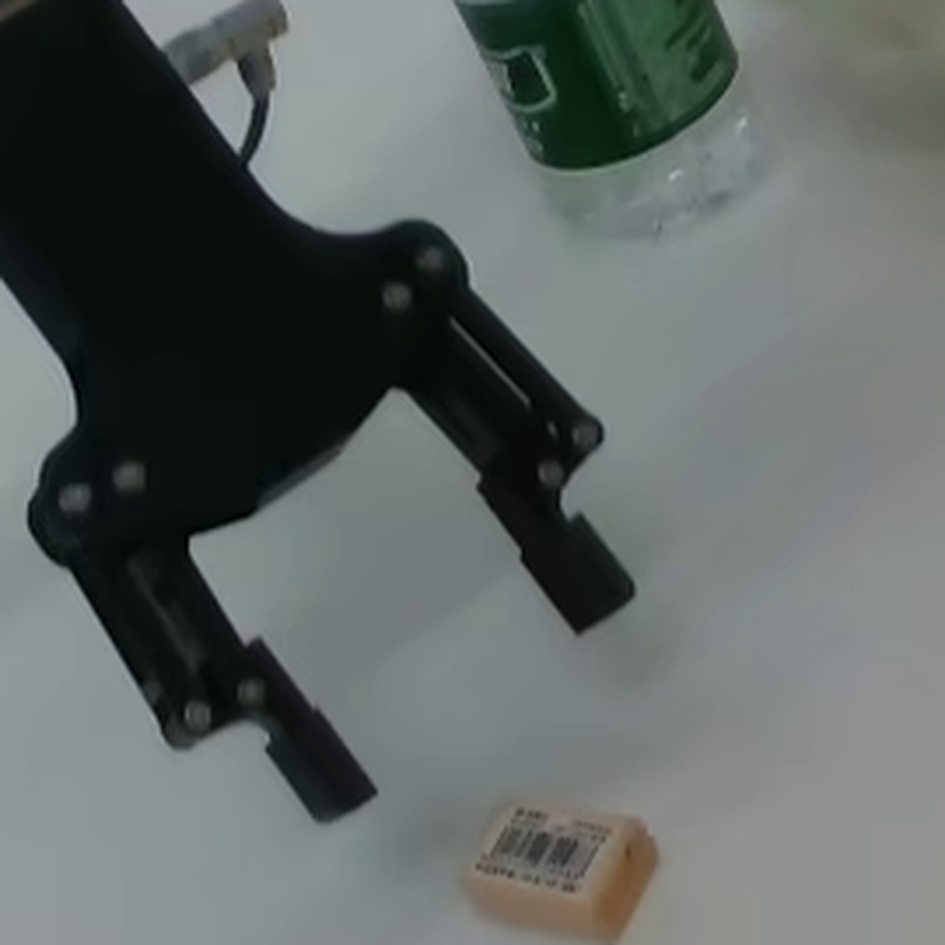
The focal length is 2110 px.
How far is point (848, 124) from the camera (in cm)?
56.7
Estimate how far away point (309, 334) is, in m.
0.38
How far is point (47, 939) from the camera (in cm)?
47.8
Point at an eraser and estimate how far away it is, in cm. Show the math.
Pixel: (565, 866)
Endpoints: (476, 851), (647, 887)
Size in the image = √((647 − 476)² + (887 − 851)²) = 175 px
Actual size ≈ 3.3 cm
Depth = focal length × actual size / size in the image = 2110 × 3.3 / 175 = 39.8 cm
